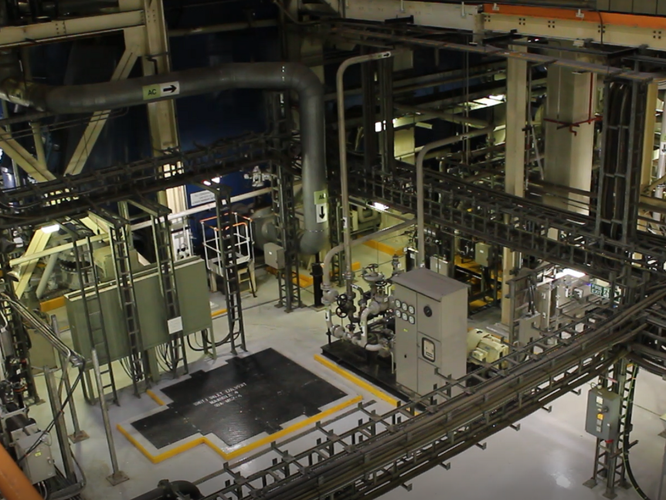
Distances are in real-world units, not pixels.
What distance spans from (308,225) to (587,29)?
21.4 ft

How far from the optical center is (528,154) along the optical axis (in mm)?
14328

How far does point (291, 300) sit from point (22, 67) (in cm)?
682

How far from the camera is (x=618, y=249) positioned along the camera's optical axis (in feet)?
38.7

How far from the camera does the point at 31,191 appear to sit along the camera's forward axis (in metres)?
13.2

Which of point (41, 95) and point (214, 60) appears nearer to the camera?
point (41, 95)

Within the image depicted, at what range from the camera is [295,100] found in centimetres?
1694

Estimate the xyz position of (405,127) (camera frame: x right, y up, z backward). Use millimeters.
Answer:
(1636, 2740, -18437)

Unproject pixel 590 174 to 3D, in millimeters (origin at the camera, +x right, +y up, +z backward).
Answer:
(4576, 1341, -14641)

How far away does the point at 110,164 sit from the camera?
53.7 feet

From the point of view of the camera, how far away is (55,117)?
51.0 ft

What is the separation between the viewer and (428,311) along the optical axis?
41.0ft

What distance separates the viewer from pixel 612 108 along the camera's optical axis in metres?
11.3

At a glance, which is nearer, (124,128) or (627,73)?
(627,73)

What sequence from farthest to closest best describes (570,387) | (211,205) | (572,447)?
1. (211,205)
2. (572,447)
3. (570,387)

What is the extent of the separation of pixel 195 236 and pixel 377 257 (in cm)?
428

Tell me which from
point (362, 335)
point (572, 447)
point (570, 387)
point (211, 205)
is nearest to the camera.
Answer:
point (570, 387)

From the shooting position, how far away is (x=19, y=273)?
1571 cm

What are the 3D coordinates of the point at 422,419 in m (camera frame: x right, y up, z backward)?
(0.96, -1.80, -8.77)

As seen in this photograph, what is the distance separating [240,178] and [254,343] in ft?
13.2

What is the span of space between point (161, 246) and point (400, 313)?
4.23 m

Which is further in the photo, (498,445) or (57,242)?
(57,242)

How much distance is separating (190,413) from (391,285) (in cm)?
438
